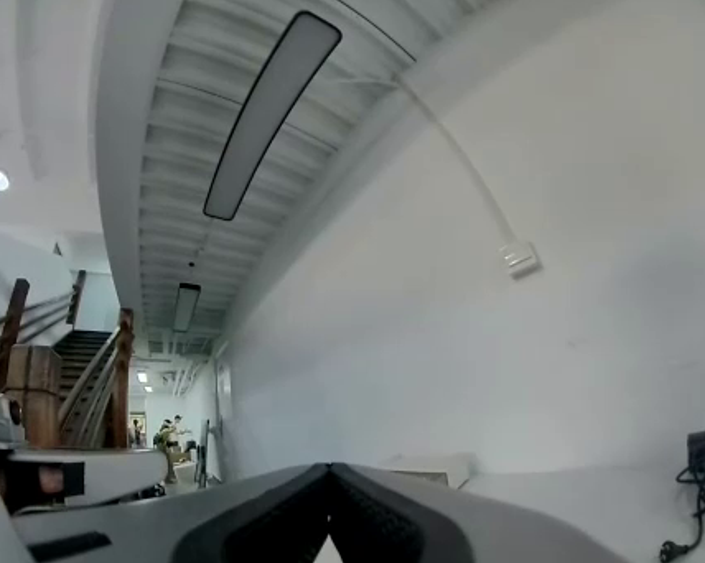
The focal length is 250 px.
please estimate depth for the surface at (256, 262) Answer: 2.61 metres
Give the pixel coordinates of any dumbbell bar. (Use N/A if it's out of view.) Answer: N/A
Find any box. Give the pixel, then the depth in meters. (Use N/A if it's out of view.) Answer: (432, 474), 0.53 metres
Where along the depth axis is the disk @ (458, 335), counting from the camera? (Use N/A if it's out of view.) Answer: N/A
